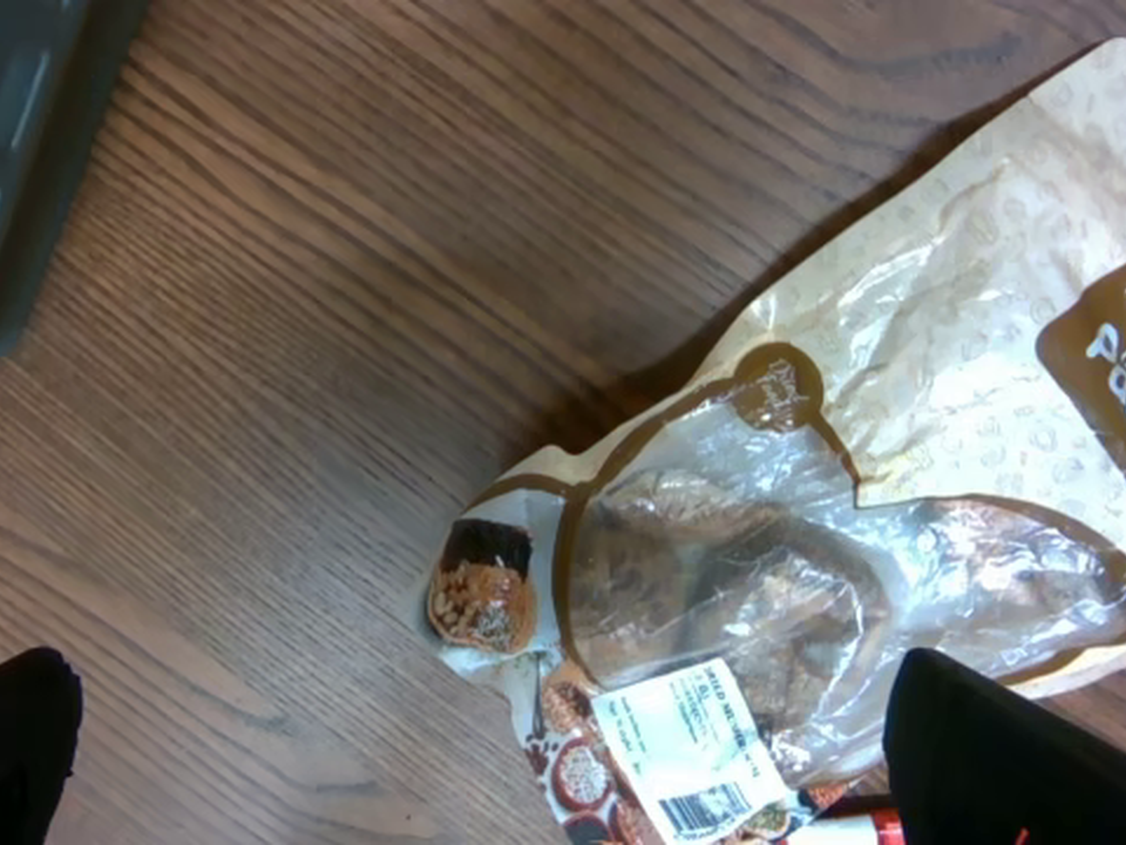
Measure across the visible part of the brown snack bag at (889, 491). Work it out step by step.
True size ~ 13.2 cm
Edge pixels: (753, 302), (1036, 694)
Size in pixels = sqrt((1036 - 753)**2 + (694 - 302)**2) = 483 px
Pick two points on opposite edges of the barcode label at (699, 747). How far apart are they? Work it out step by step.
True size ~ 3.8 cm
Edge pixels: (629, 783), (751, 722)
Size in pixels = sqrt((751 - 629)**2 + (783 - 722)**2) = 136 px
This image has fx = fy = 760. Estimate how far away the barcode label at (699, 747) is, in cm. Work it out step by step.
Depth = focal length * true size / size in pixels = 760 * 3.8 / 136 = 21.2 cm
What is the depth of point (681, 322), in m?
0.211
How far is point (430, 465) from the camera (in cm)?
23.5
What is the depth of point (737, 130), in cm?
19.8
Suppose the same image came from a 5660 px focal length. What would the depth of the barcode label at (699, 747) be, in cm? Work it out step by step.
Depth = focal length * true size / size in pixels = 5660 * 3.8 / 136 = 158.1 cm
